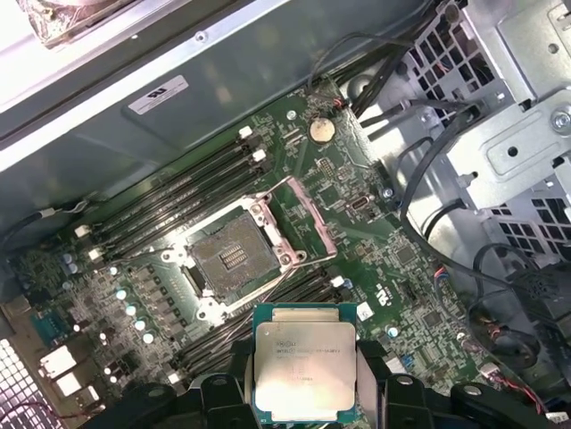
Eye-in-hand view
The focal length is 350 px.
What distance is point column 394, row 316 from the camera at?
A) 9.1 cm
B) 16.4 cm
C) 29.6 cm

C

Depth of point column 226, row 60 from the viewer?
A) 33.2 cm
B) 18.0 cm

B

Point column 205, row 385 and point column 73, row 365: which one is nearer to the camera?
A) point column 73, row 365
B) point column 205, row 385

B

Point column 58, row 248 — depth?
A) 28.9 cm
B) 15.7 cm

A

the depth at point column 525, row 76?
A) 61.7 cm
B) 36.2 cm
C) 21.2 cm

C

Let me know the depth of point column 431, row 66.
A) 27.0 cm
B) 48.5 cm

A

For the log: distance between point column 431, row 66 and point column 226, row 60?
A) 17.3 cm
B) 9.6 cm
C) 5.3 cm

A

